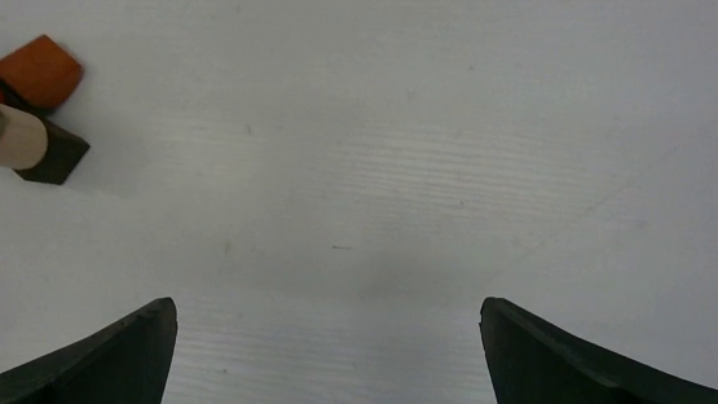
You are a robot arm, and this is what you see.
[request] Where is the orange-brown block at pixel (43, 73) left-right relative to the gripper fingers, and how far?
[reply] 15.7 centimeters left
